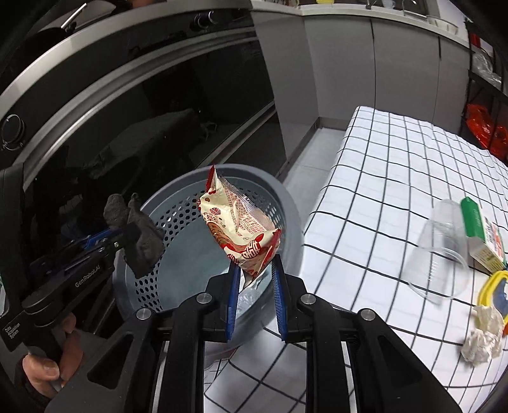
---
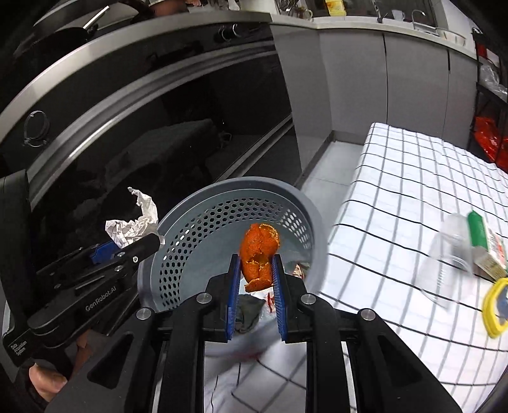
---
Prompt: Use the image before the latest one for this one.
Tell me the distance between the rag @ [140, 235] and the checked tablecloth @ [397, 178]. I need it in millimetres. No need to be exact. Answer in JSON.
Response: {"result_mm": 336}

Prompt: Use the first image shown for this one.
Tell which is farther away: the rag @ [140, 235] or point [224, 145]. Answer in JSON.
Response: {"result": "point [224, 145]"}

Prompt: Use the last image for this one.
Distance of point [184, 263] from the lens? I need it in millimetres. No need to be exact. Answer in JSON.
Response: {"result_mm": 343}

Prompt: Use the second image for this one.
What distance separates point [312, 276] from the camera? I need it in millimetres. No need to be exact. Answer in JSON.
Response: {"result_mm": 177}

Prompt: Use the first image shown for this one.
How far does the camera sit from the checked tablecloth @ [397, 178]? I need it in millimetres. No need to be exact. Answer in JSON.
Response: {"result_mm": 223}

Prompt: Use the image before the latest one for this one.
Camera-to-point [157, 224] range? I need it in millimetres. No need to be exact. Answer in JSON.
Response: {"result_mm": 312}

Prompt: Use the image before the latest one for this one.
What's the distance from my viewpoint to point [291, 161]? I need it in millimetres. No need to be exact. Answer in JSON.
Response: {"result_mm": 910}

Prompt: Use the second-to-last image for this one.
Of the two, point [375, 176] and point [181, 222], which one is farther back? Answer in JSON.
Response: {"result": "point [181, 222]"}

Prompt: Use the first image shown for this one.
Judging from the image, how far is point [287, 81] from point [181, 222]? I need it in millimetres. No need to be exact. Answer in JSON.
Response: {"result_mm": 691}

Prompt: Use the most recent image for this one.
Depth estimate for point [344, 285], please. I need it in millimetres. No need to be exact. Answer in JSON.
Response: {"result_mm": 183}

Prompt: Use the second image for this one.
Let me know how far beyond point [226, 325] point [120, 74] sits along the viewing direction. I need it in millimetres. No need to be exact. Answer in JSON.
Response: {"result_mm": 131}

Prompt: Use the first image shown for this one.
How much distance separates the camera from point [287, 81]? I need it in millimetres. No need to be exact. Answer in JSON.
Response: {"result_mm": 648}

